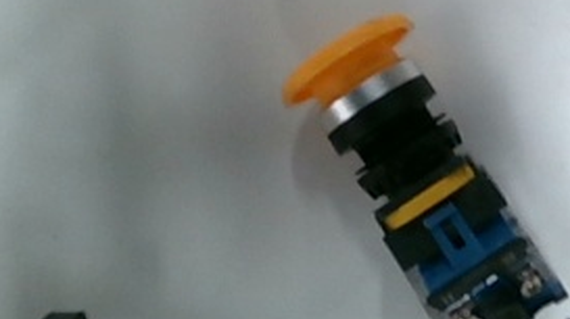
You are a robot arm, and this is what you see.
Please, the length of the orange cap? Answer in a sentence.
Answer: The estimate for the length of the orange cap is 36 mm.
Measure the width of the orange cap from the image. Answer in a sentence.
Answer: The real-world width of the orange cap is close to 12 mm.
distance camera the orange cap
Answer in a sentence.
Answer: The depth of the orange cap is 187 mm.
